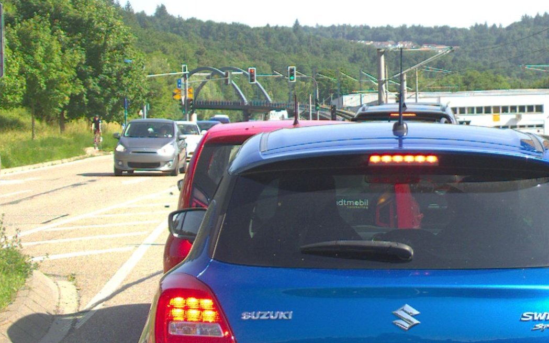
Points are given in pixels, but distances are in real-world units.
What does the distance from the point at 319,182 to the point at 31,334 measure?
22.2 feet

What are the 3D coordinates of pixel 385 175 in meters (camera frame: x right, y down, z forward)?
(0.34, 0.01, 5.56)

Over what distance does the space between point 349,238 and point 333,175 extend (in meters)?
1.02

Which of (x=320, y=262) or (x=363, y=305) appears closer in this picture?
(x=363, y=305)

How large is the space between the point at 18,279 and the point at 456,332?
30.2 ft

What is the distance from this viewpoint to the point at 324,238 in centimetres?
650

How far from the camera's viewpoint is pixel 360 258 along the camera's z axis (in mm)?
6584

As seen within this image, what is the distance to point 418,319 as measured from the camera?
5234mm

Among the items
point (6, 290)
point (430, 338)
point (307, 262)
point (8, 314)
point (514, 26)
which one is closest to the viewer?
point (430, 338)

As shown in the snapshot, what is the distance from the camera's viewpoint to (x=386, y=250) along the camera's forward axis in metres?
5.33

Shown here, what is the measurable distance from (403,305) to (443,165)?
1.57 ft

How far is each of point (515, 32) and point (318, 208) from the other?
14.2 metres

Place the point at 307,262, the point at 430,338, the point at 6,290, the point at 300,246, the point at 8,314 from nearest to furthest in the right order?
the point at 430,338 < the point at 307,262 < the point at 300,246 < the point at 8,314 < the point at 6,290

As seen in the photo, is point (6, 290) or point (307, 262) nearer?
point (307, 262)

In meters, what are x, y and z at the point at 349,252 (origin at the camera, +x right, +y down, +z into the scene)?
(0.28, 0.29, 6.60)

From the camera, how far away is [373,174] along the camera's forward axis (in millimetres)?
5429

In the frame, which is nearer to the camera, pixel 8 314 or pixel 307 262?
pixel 307 262

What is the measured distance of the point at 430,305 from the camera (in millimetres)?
5212

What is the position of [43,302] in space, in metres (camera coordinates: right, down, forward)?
(-1.72, 0.96, 13.38)

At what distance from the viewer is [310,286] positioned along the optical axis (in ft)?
17.5

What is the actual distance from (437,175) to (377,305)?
0.51m

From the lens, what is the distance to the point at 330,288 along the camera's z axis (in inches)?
210

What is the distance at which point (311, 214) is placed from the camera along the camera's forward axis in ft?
21.3
